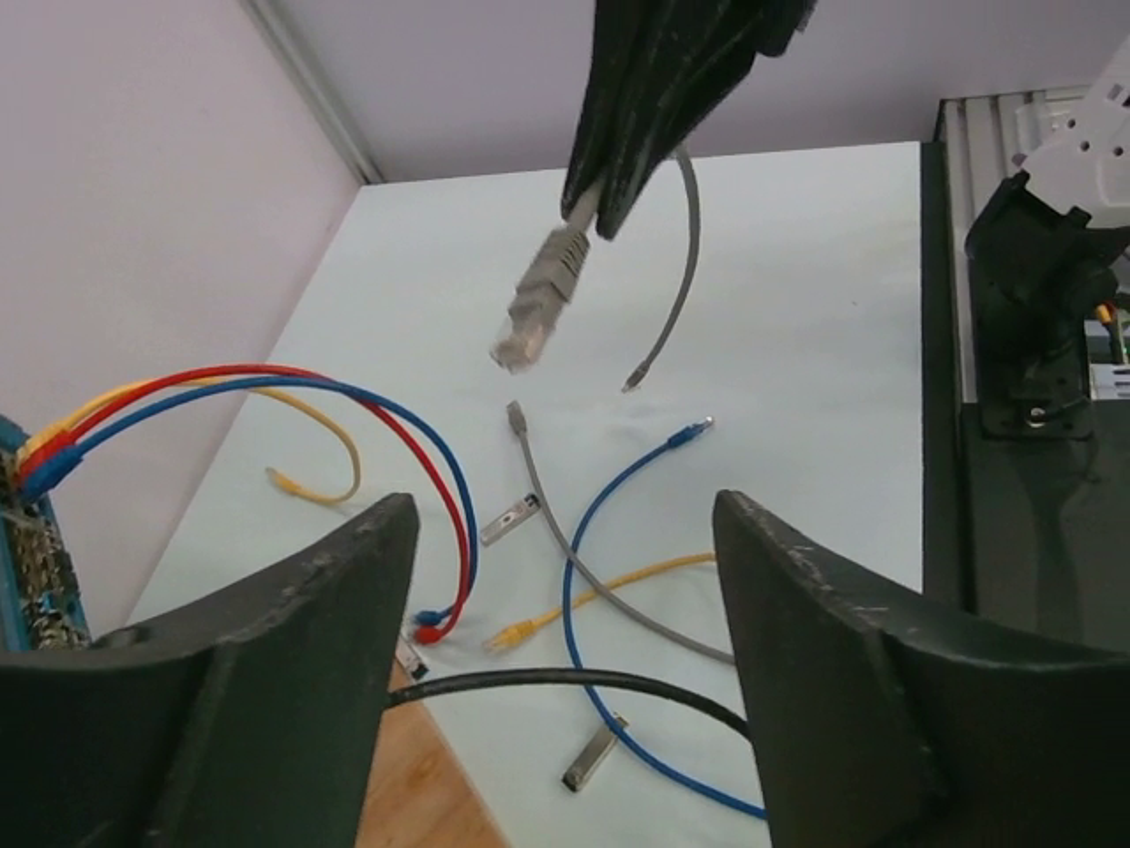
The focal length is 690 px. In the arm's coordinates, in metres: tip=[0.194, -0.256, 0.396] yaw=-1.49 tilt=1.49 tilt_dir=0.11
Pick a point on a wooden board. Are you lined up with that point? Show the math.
Wooden board: pixel (421, 802)
Spot straight below the gripper: (734, 752)
Gap right in the picture ≈ -0.217 m
Gap up in the picture ≈ -0.024 m
Picture right, in the arm's axes = (cos(yaw), sin(yaw)) = (cos(-1.49), sin(-1.49)) = (0.081, -0.997)
Picture up, in the arm's axes = (-sin(yaw), cos(yaw)) = (0.997, 0.081)
Move = gap right × picture right + gap up × picture up = -0.217 × (0.081, -0.997) + (-0.024) × (0.997, 0.081) = (-0.042, 0.214) m
Target = tip + move = (0.194, -0.256) + (-0.042, 0.214) = (0.152, -0.042) m
Length of the move = √((-0.042)² + 0.214²) = 0.218 m
Lined up (within 0.02 m)? 0.218 ≥ 0.02, so no
